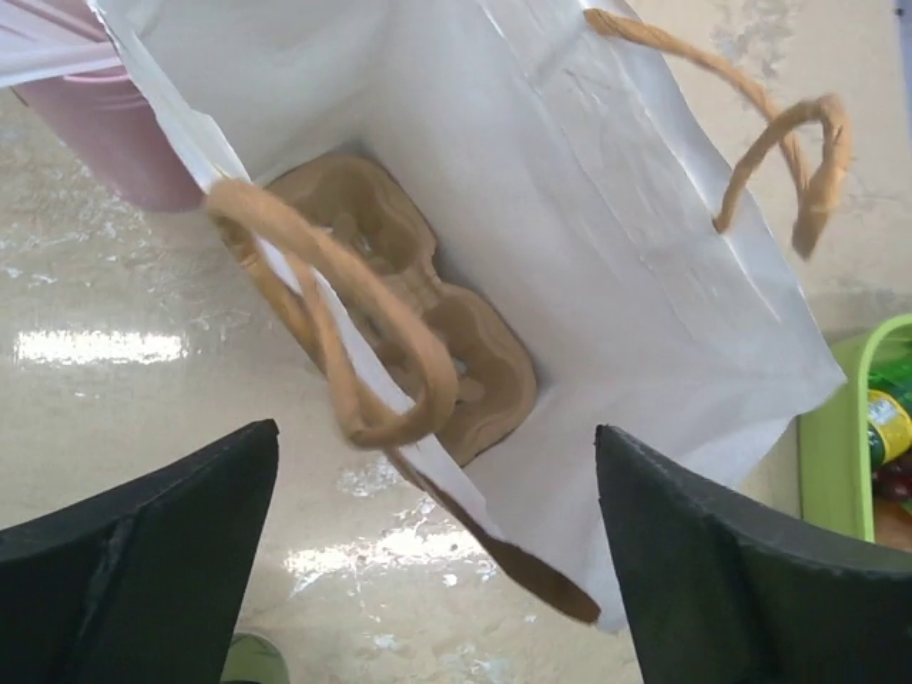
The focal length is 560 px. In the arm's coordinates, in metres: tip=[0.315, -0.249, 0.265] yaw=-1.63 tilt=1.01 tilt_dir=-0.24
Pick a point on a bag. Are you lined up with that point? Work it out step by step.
Bag: pixel (552, 156)
Where the gripper would land if it went straight down: (349, 429)
Gap right in the picture: about 0.059 m
Gap up in the picture: about 0.111 m
Picture right, in the arm's axes = (cos(yaw), sin(yaw)) = (cos(-1.63), sin(-1.63)) = (-0.059, -0.998)
Picture up, in the arm's axes = (-sin(yaw), cos(yaw)) = (0.998, -0.059)
Move = gap right * picture right + gap up * picture up = 0.059 * (-0.059, -0.998) + 0.111 * (0.998, -0.059) = (0.107, -0.065) m
New position = tip + move = (0.315, -0.249) + (0.107, -0.065) = (0.422, -0.314) m
Length of the move = sqrt(0.107^2 + (-0.065)^2) = 0.125 m
Lined up (within 0.02 m)? 0.125 >= 0.02, so no
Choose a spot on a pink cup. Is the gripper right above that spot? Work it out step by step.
Pink cup: pixel (96, 113)
Where the gripper would land if it went straight down: (349, 429)
Gap right in the picture: about -0.125 m
Gap up in the picture: about 0.136 m
Picture right, in the arm's axes = (cos(yaw), sin(yaw)) = (cos(-1.63), sin(-1.63)) = (-0.059, -0.998)
Picture up, in the arm's axes = (-sin(yaw), cos(yaw)) = (0.998, -0.059)
Move = gap right * picture right + gap up * picture up = -0.125 * (-0.059, -0.998) + 0.136 * (0.998, -0.059) = (0.143, 0.117) m
New position = tip + move = (0.315, -0.249) + (0.143, 0.117) = (0.458, -0.132) m
Length of the move = sqrt(0.143^2 + 0.117^2) = 0.185 m
Lined up (within 0.02 m)? 0.185 >= 0.02, so no
